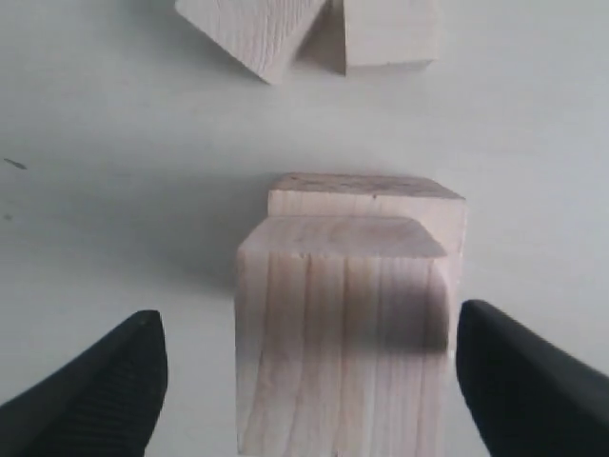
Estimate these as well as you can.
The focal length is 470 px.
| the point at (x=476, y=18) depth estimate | 245 mm |
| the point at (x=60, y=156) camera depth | 277 mm |
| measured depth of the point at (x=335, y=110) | 259 mm |
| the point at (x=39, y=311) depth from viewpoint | 295 mm |
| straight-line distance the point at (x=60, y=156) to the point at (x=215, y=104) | 98 mm |
